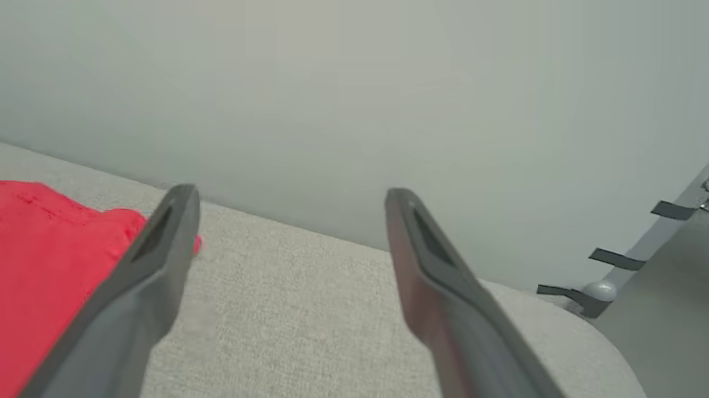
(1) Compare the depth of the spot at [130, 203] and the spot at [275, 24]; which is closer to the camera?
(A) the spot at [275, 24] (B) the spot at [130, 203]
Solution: (B) the spot at [130, 203]
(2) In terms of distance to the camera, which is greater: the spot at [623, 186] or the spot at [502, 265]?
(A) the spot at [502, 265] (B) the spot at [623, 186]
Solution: (A) the spot at [502, 265]
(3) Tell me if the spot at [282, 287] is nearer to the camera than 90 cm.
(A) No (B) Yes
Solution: (B) Yes
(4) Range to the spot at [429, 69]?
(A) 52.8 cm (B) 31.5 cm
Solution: (A) 52.8 cm
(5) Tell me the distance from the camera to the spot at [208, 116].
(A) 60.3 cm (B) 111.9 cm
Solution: (A) 60.3 cm
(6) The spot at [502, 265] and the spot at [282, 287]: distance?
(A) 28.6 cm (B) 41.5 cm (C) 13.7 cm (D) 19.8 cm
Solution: (B) 41.5 cm
